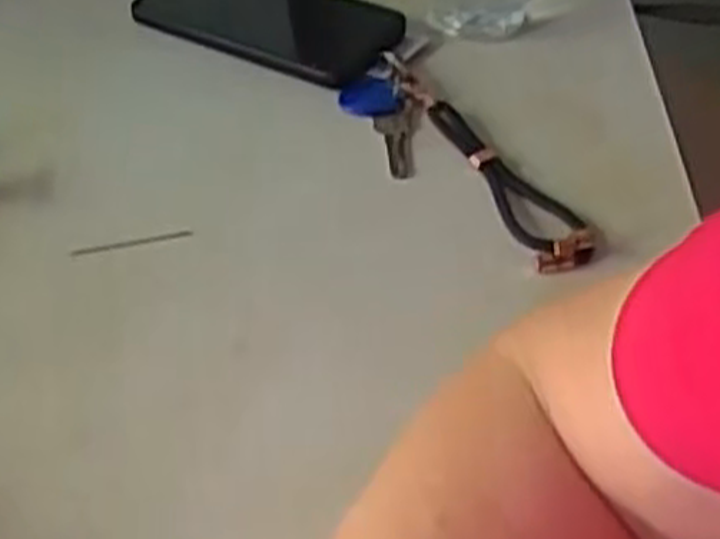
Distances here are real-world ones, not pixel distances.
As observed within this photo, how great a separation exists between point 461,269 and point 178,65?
23.9cm

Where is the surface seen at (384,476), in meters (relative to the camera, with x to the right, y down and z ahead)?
(0.008, 0.070, 0.384)

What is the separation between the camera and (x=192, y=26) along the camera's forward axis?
2.298 feet

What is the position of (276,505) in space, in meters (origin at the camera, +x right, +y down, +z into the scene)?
(-0.034, 0.095, 0.451)

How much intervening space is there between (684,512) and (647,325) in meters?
0.069

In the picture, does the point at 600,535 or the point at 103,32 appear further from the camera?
the point at 103,32

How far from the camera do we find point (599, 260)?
1.834 ft

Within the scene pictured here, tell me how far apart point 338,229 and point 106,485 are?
192 mm

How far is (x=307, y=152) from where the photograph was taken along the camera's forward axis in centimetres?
61.7

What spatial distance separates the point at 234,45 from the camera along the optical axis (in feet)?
2.244

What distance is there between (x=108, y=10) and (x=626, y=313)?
452mm

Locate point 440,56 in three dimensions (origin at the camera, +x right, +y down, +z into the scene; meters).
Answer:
(0.047, -0.128, 0.681)

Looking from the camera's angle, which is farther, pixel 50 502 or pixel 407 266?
pixel 407 266

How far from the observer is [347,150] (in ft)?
2.029

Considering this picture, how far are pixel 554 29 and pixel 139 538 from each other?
42.6 cm

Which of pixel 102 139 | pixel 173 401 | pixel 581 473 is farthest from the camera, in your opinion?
pixel 102 139

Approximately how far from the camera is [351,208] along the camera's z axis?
0.591 m

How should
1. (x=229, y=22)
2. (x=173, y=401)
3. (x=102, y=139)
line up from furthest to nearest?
(x=229, y=22) > (x=102, y=139) > (x=173, y=401)

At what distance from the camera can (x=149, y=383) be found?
49.4 centimetres

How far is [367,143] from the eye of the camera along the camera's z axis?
62.7 centimetres

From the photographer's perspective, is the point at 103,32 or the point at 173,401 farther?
the point at 103,32

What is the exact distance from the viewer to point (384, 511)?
37.2 centimetres

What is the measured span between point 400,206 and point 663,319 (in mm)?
257
